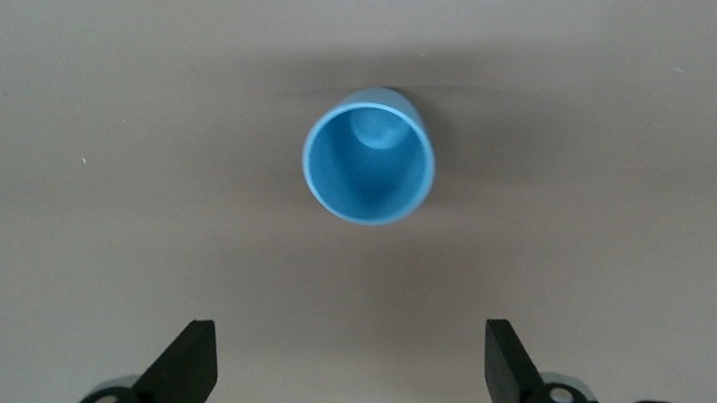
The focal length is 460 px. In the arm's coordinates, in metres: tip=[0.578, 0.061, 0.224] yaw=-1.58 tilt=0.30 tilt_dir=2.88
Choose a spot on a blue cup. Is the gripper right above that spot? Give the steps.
Blue cup: at (368, 160)
Where the gripper would land: (388, 130)
Error right in the picture: about -0.016 m
Error up in the picture: about -0.021 m
Picture right, in the arm's axes = (cos(yaw), sin(yaw)) = (cos(-1.58), sin(-1.58)) = (-0.009, -1.000)
Picture up, in the arm's axes = (-sin(yaw), cos(yaw)) = (1.000, -0.009)
Move = error right * picture right + error up * picture up = -0.016 * (-0.009, -1.000) + (-0.021) * (1.000, -0.009) = (-0.021, 0.016) m
New position = tip + move = (0.578, 0.061) + (-0.021, 0.016) = (0.557, 0.077) m
Distance to move = sqrt((-0.021)^2 + 0.016^2) = 0.026 m
Lined up (within 0.02 m)? 0.026 >= 0.02, so no
